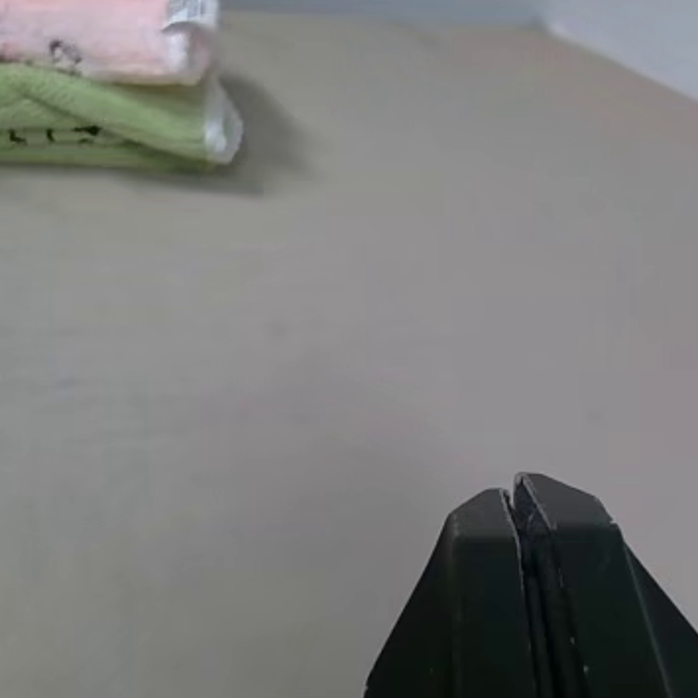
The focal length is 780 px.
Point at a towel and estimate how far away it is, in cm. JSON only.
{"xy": [4, 111], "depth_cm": 34.6}
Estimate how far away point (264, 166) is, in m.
0.406
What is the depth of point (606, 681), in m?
0.062
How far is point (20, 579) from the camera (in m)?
0.185
